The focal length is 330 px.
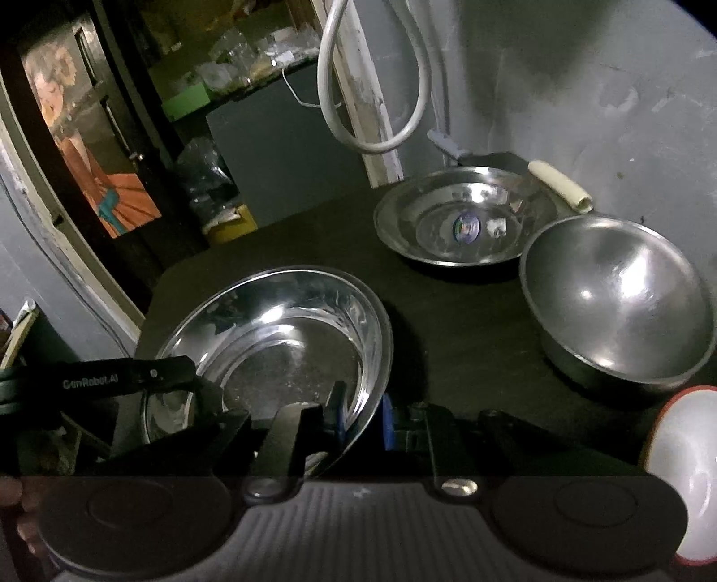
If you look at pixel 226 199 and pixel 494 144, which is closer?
pixel 494 144

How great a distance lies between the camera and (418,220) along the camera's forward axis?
29.1cm

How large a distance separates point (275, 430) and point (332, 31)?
483 mm

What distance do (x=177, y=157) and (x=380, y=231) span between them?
5.203 feet

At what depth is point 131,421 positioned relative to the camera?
0.717ft

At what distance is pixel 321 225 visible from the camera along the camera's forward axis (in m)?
0.334

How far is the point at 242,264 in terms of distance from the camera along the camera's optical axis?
325 mm

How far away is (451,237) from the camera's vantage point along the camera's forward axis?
263 mm

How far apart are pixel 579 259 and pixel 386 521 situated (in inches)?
7.05

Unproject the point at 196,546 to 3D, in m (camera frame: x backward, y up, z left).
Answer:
(-0.035, -0.035, 0.025)

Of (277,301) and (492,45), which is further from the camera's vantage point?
(492,45)

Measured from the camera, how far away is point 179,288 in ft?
1.101

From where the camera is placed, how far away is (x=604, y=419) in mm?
133

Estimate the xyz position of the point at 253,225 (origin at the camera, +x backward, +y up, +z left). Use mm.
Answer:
(-1463, 401, 518)

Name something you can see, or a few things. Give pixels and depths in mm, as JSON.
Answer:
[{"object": "wall", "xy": [583, 90], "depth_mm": 185}, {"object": "deep bowl", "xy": [618, 299], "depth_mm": 150}]

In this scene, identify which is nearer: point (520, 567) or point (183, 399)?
point (520, 567)

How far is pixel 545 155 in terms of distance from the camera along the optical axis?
288mm

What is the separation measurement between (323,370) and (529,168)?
0.948 feet
